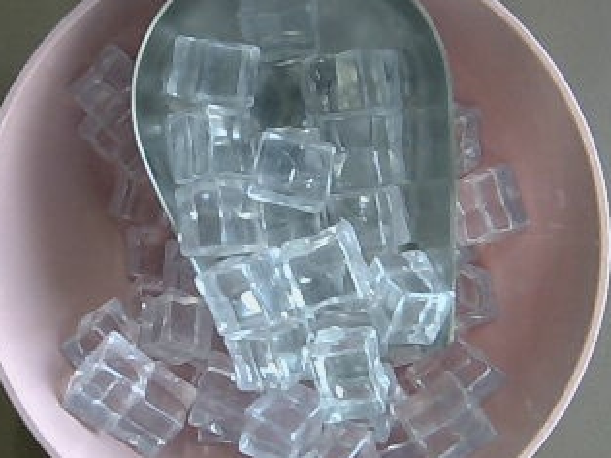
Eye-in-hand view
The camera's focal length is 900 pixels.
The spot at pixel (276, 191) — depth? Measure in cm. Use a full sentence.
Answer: The spot at pixel (276, 191) has a depth from the camera of 28.9 centimeters.
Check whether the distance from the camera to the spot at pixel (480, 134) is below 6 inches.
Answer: no
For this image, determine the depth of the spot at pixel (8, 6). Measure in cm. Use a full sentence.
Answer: The depth of the spot at pixel (8, 6) is 37.2 centimeters.
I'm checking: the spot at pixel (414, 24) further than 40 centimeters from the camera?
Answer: no
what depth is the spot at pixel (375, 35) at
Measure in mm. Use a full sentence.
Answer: The distance from the camera to the spot at pixel (375, 35) is 283 millimeters.
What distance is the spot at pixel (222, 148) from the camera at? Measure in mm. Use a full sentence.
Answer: Measured from the camera, the spot at pixel (222, 148) is 289 millimeters away.
